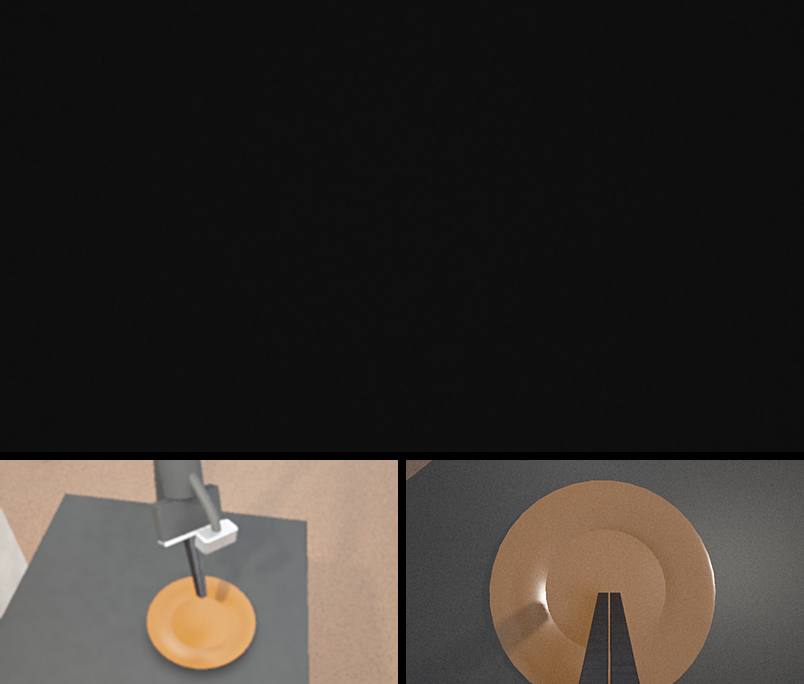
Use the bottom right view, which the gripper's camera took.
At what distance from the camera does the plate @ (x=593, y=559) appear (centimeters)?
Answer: around 17.8 cm
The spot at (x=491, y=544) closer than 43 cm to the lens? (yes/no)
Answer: yes
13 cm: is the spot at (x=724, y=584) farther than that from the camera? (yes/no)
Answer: yes
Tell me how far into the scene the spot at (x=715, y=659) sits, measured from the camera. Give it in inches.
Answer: around 7.3 in
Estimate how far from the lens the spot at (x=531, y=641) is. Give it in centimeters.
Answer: around 16.0 cm
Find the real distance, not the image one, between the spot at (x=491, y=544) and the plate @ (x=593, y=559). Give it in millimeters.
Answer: around 84 mm
